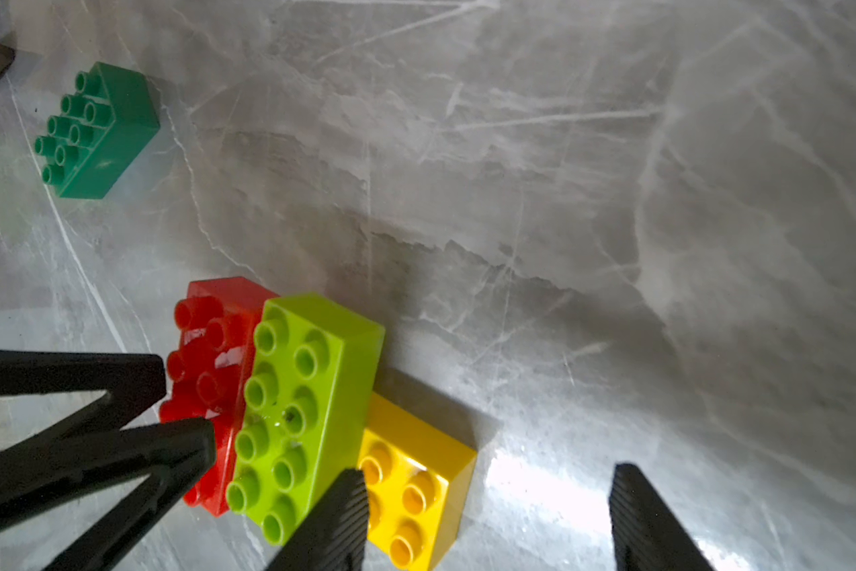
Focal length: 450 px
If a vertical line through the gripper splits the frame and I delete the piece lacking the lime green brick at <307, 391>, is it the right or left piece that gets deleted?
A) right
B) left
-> A
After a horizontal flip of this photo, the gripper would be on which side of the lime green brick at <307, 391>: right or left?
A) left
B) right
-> A
